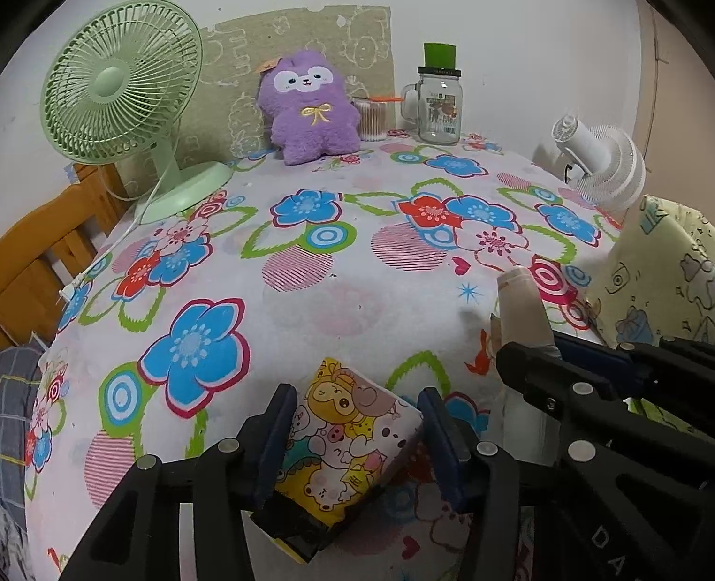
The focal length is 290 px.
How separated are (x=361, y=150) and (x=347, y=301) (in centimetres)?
32.6

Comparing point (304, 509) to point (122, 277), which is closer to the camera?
point (304, 509)

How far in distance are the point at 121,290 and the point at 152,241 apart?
84 millimetres

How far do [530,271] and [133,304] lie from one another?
0.336 m

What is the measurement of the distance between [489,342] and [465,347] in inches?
0.62

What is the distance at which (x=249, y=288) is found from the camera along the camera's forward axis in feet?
0.661

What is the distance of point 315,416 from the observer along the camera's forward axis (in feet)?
0.333

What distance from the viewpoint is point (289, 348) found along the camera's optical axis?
0.162 m

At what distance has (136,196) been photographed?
0.430 metres

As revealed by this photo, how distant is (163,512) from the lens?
0.044 m

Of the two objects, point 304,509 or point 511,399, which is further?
point 511,399

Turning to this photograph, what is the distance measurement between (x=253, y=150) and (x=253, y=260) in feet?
1.205

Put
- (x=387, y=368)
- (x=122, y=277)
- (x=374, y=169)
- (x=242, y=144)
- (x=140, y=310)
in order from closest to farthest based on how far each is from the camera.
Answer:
(x=387, y=368), (x=140, y=310), (x=122, y=277), (x=374, y=169), (x=242, y=144)

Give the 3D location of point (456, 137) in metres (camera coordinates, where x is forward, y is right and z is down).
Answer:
(0.424, 0.168, -0.265)

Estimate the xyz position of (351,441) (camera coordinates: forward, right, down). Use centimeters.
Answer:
(9.3, -0.2, 5.4)

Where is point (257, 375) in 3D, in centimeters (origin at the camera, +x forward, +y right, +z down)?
(14.9, -5.6, 4.6)

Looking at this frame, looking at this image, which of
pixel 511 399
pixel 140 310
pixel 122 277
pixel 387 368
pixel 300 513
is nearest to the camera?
pixel 300 513

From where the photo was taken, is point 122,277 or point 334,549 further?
point 122,277

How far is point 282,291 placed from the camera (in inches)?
7.72

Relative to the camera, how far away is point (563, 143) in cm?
50.0

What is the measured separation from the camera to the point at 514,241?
0.225m

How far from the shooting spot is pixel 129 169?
395 mm
